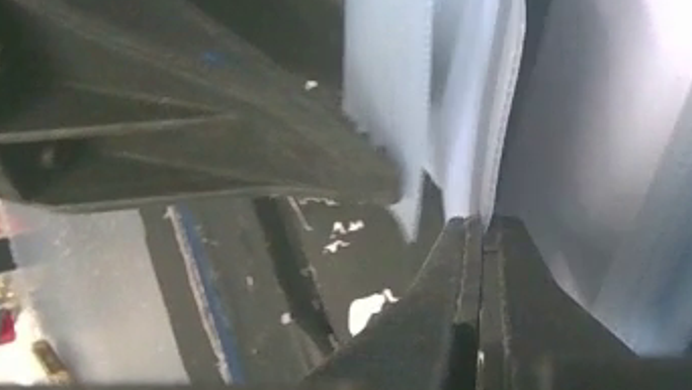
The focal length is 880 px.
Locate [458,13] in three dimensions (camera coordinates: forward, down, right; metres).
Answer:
(0.154, -0.032, 0.020)

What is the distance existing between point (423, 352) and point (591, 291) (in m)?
0.07

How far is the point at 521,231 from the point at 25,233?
655 millimetres

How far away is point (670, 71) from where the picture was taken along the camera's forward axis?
0.12 m

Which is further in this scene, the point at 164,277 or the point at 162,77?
the point at 164,277

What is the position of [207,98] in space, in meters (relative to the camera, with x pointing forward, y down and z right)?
(0.175, -0.019, -0.026)

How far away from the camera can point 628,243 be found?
0.442ft

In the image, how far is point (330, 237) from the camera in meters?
0.27

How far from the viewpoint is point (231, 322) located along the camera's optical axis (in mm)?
366

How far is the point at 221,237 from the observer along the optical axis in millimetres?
363

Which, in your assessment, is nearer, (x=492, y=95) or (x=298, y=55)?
(x=492, y=95)

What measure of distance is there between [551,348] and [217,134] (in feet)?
0.37

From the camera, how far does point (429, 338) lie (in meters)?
0.09

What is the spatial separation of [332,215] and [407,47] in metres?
0.11

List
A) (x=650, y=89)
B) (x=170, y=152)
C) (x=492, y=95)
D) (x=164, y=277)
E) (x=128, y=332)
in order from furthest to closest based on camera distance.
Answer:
(x=128, y=332)
(x=164, y=277)
(x=170, y=152)
(x=492, y=95)
(x=650, y=89)

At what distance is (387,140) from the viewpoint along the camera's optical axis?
0.18m

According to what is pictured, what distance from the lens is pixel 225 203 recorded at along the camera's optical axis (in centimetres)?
35.3

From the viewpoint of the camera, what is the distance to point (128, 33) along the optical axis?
0.515 feet

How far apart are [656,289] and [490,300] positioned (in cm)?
4.5

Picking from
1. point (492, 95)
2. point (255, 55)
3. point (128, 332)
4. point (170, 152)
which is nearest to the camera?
point (492, 95)

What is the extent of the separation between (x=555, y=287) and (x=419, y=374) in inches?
1.19

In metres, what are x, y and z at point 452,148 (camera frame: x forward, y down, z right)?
(0.163, -0.009, 0.020)

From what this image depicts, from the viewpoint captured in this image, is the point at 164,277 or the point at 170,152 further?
the point at 164,277
